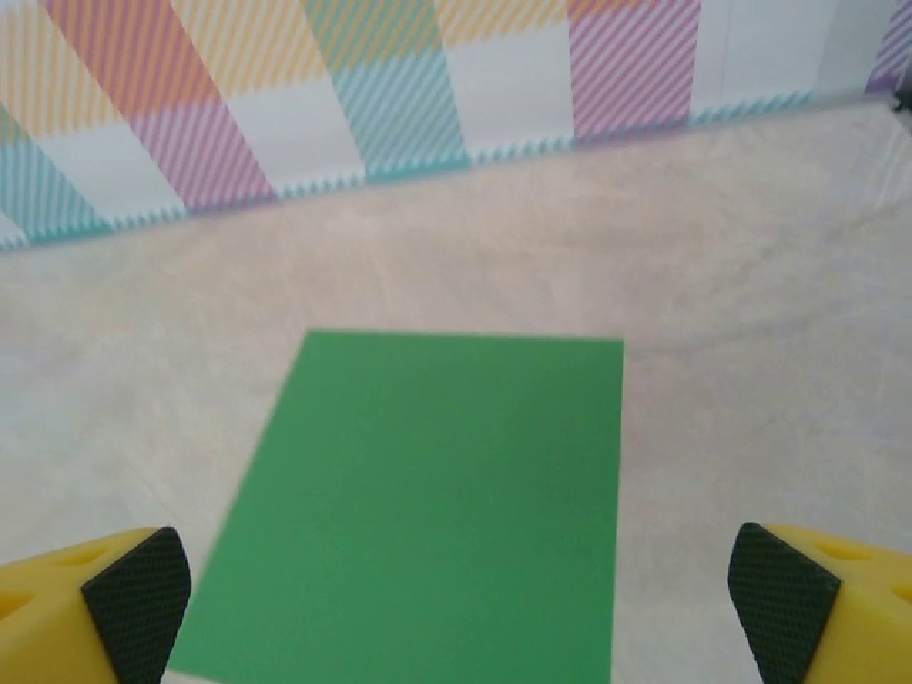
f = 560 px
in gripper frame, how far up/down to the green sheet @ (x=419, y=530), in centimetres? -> down 12.5 cm
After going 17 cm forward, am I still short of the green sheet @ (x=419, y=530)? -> no
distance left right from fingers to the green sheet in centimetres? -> left 1.6 cm
